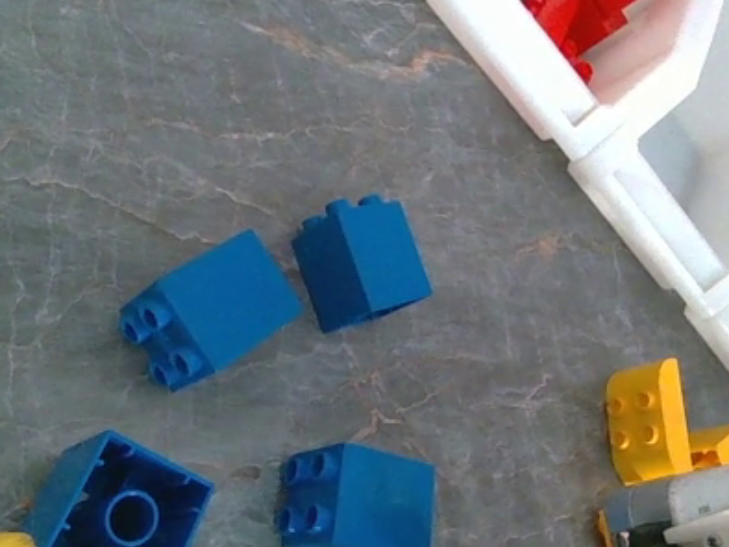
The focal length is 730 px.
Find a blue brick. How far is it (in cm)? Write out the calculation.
Pixel: (358, 254)
Opposite edges: (338, 200), (379, 317)
Span in pixels = √((379 − 338)² + (317 − 200)²) = 124 px
Real span ≈ 4.5 cm
Distance = focal length × real span ÷ span in pixels = 730 × 4.5 ÷ 124 = 26.5 cm
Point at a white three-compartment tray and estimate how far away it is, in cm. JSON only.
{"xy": [698, 143], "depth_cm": 51.8}
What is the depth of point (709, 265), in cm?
39.6
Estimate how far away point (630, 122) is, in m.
0.36
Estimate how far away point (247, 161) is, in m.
0.28
